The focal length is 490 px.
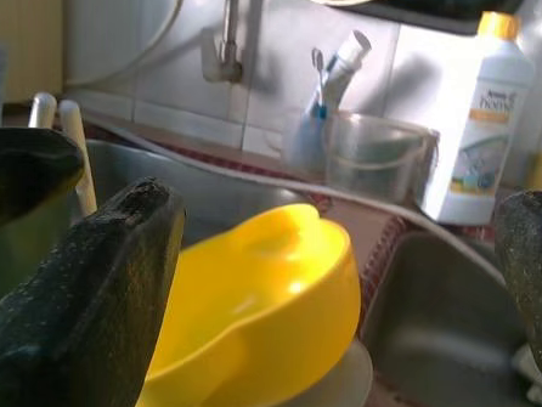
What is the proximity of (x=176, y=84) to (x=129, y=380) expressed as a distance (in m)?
0.687

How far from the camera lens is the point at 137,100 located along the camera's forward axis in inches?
29.67

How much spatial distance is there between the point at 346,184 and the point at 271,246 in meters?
0.286

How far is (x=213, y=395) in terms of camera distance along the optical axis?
17.0 cm

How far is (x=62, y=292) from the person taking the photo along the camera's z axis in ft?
0.207

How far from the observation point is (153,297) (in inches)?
3.31

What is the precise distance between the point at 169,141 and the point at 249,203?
0.163 meters

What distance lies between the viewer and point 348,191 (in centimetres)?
54.8

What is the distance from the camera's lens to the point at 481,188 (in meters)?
0.519

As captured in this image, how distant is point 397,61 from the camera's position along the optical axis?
0.596m

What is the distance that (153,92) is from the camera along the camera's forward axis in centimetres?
74.1

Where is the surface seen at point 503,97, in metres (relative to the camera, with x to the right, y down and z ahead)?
(0.239, -0.109, 0.482)

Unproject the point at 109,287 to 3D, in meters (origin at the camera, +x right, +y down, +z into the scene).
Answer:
(-0.021, 0.011, 0.066)

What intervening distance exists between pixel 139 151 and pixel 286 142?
20.5 cm

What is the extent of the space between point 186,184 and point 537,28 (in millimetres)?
464

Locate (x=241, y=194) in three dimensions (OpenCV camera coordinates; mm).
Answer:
(-36, -12, 624)

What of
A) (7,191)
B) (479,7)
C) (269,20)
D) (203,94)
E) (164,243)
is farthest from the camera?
(203,94)

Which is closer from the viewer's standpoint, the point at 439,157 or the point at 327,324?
the point at 327,324

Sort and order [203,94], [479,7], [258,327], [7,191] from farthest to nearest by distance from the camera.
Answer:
1. [203,94]
2. [479,7]
3. [258,327]
4. [7,191]

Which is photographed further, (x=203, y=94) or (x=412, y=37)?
(x=203, y=94)

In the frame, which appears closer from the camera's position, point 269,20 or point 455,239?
point 455,239

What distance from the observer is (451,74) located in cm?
51.4

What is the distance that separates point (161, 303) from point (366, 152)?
0.455 m
